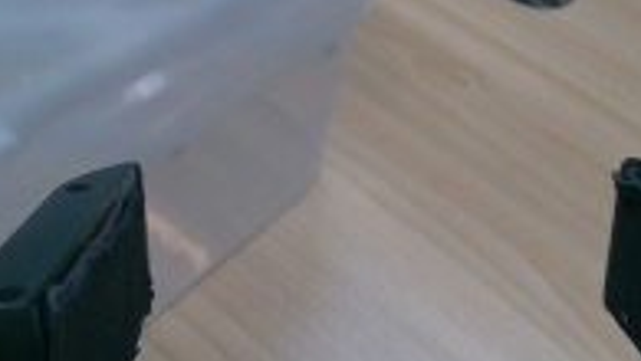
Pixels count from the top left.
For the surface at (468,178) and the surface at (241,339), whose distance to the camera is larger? the surface at (468,178)
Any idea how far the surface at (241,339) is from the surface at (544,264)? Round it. approximately 12 centimeters
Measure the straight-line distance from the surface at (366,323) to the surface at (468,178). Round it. approximately 8 centimeters
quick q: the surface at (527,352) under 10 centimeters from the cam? no
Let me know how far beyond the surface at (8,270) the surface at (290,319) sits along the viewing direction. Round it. approximately 18 centimeters
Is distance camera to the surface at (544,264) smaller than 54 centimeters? yes
